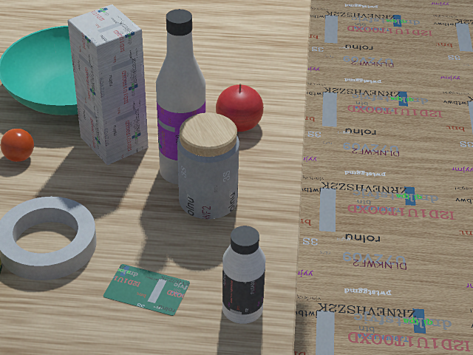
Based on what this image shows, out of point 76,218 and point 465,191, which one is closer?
point 76,218

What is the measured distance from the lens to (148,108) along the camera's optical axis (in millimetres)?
1359

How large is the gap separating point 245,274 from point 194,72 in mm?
264

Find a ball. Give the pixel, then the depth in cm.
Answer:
[17, 145], 124.0 cm

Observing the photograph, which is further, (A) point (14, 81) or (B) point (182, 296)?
(A) point (14, 81)

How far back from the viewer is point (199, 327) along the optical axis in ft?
3.504

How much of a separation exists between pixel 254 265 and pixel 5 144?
406 millimetres

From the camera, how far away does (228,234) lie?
1.176 meters

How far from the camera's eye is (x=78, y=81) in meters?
1.234

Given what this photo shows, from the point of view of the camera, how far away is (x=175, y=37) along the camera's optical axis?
1113 mm

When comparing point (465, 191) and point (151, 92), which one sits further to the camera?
point (465, 191)

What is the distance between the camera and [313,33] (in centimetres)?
284.8

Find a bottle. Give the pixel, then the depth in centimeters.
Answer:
(177, 90), 114.7 centimeters

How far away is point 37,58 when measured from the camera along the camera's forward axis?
4.622ft

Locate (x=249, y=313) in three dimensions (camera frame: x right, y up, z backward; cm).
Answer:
(1.4, -14.9, -106.4)

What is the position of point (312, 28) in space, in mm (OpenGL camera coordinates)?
(225, 438, -2869)

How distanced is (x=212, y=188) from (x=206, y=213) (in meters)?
0.040

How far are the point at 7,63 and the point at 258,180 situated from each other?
40.3 centimetres

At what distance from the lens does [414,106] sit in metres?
2.593
